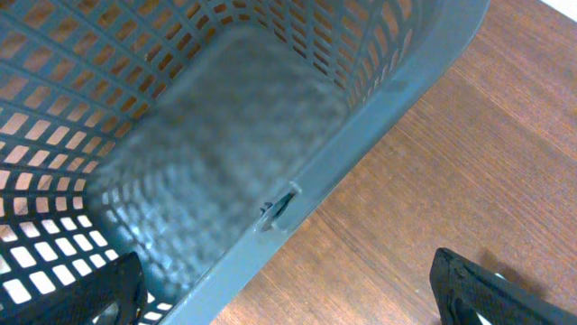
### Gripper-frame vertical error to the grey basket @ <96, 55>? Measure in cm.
up: 4

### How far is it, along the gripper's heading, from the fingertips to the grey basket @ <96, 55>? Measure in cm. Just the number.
26

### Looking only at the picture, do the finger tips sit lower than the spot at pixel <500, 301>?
No

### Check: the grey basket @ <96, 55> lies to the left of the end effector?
Yes

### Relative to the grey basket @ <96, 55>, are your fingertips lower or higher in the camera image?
Lower

